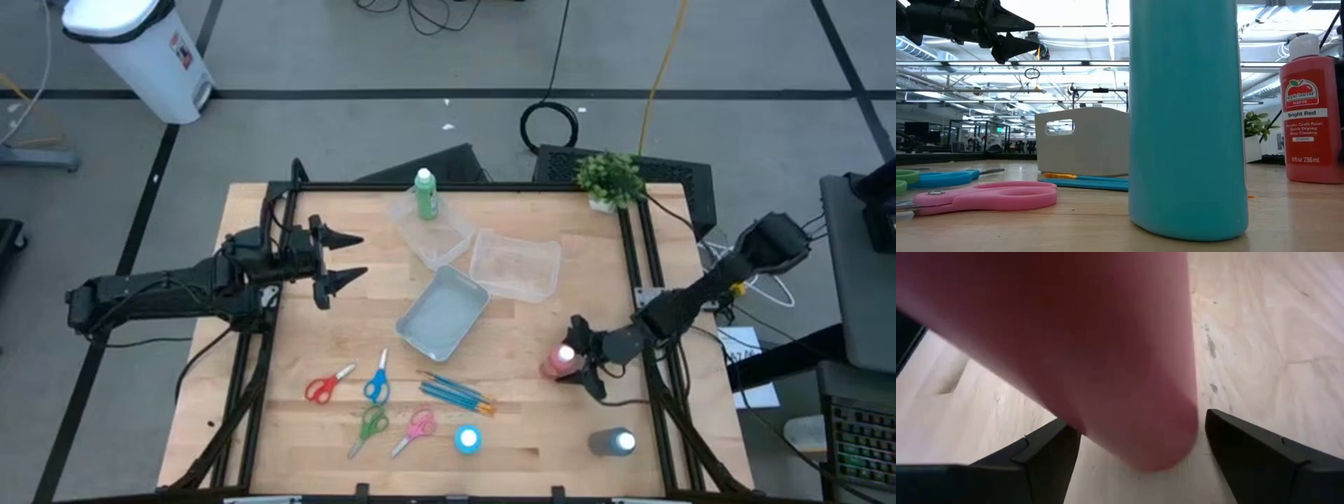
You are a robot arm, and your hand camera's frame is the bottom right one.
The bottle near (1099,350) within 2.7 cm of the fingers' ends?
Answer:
nope
